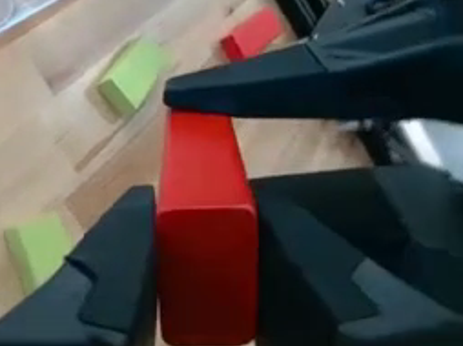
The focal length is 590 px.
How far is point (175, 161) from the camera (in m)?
0.109
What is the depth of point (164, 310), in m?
0.063
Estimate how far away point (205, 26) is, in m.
0.512
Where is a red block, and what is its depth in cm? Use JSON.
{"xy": [205, 224], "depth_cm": 8.7}
